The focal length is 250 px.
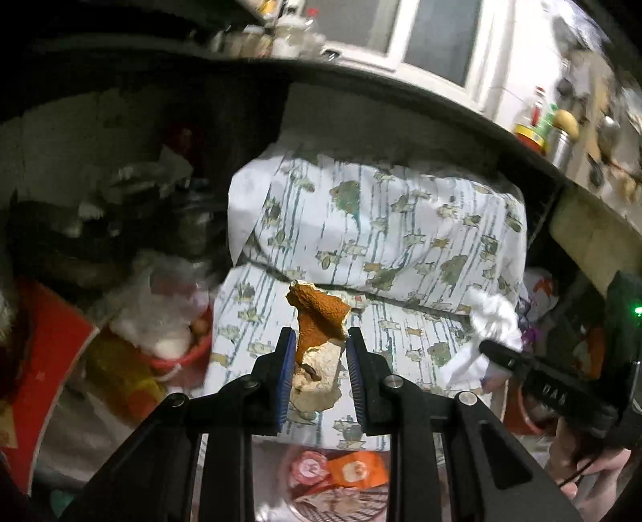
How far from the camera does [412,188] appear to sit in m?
0.469

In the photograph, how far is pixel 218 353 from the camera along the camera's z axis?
378 mm

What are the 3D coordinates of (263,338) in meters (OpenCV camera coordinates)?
(-0.105, 0.124, 0.429)

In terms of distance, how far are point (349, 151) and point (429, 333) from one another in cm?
51.4

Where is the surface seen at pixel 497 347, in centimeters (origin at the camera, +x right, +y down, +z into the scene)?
(15.2, 6.6, 16.5)

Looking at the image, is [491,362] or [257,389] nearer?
[257,389]

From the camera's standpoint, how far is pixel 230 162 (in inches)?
19.29

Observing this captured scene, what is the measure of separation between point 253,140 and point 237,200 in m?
0.201

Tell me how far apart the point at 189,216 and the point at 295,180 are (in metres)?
0.231

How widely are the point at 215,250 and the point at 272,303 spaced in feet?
0.752

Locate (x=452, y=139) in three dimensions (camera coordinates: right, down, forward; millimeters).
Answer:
(425, -419, 630)

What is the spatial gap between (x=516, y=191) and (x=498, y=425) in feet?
2.035

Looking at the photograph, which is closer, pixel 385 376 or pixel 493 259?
pixel 385 376

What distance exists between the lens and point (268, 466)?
1.548 feet

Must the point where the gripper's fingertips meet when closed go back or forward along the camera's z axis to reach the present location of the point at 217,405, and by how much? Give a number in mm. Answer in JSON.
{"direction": "back", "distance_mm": 66}

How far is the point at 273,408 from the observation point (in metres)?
0.069

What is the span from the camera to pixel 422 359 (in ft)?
1.529

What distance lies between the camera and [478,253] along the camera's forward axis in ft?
1.511

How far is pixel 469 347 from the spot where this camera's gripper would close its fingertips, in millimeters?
154

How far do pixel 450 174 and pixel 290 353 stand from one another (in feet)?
1.746

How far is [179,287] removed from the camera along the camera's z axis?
51.5 centimetres

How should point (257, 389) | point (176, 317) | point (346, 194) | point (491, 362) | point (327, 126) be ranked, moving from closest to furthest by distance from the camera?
point (257, 389) < point (491, 362) < point (176, 317) < point (346, 194) < point (327, 126)

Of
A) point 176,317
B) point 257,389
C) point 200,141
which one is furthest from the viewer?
point 200,141

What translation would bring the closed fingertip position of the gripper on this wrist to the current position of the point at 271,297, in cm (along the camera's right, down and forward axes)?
(-10.3, 2.2, 38.2)

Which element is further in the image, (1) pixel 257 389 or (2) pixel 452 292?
(2) pixel 452 292

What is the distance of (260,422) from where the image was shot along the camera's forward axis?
0.207 ft

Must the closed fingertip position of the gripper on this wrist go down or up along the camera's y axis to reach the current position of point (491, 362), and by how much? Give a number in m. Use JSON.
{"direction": "down", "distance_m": 0.048}
